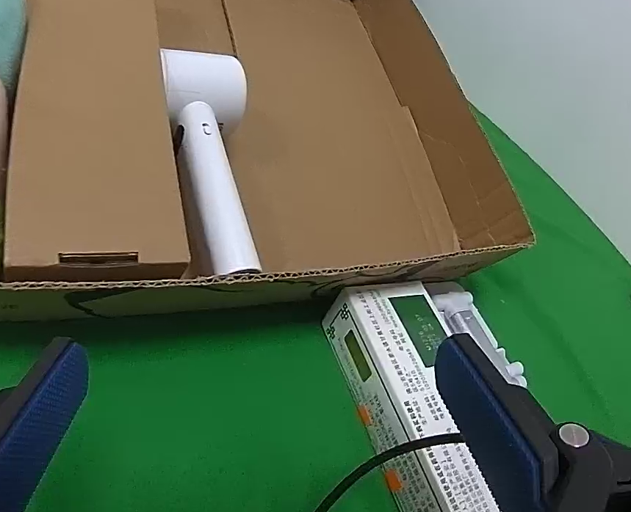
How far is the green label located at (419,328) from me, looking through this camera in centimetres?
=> 24.2 centimetres
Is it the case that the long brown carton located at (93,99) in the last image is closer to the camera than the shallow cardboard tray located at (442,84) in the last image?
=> Yes
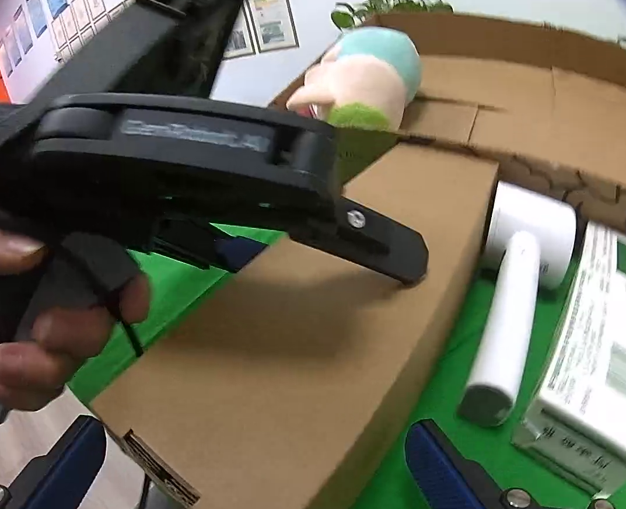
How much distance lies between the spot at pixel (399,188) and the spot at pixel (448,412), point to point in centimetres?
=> 12.3 centimetres
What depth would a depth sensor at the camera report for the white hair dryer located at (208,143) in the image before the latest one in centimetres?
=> 23.2 centimetres
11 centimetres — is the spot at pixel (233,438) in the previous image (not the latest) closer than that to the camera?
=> No
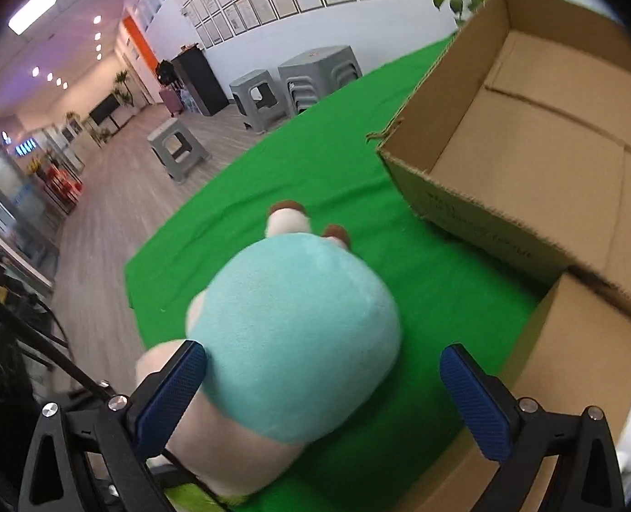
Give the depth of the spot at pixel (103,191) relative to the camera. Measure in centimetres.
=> 272.0 centimetres
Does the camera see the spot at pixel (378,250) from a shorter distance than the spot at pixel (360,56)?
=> Yes
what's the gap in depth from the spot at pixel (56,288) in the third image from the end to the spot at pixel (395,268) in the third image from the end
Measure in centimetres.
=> 9.3 centimetres
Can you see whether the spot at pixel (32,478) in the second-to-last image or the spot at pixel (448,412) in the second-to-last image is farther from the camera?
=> The spot at pixel (448,412) in the second-to-last image
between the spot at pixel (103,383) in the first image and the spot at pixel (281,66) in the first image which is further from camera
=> The spot at pixel (281,66) in the first image
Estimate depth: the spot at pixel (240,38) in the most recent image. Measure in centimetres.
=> 174.0 centimetres
